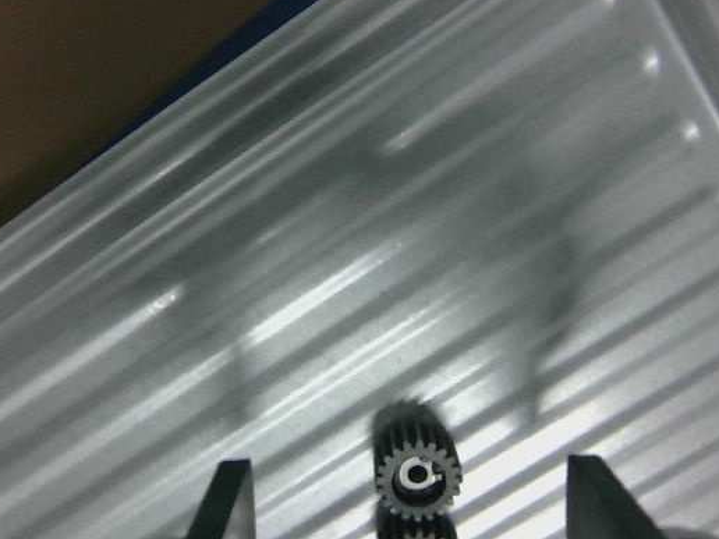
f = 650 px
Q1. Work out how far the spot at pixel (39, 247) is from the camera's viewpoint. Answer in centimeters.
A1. It's roughly 15.6 cm from the lens.

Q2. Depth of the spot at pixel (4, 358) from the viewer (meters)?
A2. 0.162 m from the camera.

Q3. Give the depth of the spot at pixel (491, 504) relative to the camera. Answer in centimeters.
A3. Roughly 17.4 cm.

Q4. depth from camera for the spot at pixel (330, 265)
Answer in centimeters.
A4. Close to 15.8 cm.

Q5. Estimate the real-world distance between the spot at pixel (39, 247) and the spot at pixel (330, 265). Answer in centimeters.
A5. Close to 7.0 cm.

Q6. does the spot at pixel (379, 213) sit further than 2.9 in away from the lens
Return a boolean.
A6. True

